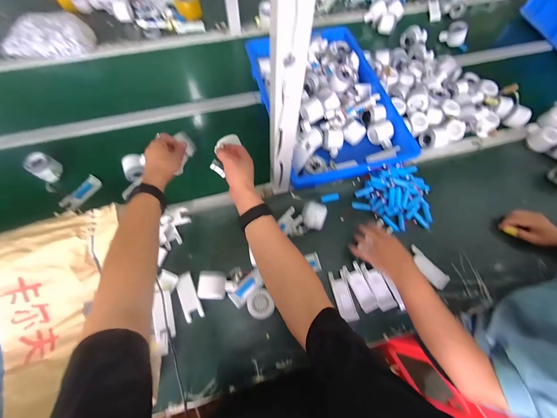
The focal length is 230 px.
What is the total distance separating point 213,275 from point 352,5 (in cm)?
129.8

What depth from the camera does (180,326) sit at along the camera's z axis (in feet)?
1.72

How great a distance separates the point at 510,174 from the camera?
753mm

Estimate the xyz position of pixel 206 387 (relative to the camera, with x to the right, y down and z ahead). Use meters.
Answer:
(-0.150, 0.372, 0.486)

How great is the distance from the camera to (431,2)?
1043 mm

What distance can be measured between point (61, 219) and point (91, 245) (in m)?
0.08

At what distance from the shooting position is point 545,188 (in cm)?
69.0

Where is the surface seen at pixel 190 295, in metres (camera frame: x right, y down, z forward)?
(-0.208, 0.204, 0.550)

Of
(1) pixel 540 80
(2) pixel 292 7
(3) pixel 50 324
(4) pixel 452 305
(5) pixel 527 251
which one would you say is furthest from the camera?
(1) pixel 540 80

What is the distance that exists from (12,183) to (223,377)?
104.9cm

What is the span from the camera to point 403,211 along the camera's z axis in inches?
24.64

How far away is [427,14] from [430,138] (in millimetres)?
791

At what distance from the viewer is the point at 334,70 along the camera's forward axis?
706 mm

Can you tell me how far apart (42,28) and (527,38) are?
201.2 centimetres

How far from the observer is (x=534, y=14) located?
1.00m

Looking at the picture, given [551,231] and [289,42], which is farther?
[551,231]

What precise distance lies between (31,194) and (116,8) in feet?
2.65

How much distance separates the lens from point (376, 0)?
3.286 feet

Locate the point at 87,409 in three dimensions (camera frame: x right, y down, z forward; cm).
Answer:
(-18.4, 19.3, 22.5)

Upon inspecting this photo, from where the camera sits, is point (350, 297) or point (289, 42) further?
point (350, 297)

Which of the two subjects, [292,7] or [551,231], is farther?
[551,231]

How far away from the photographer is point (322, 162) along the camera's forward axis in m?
0.63

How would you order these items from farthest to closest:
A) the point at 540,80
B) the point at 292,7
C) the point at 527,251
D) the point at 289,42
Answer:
the point at 540,80 → the point at 527,251 → the point at 289,42 → the point at 292,7
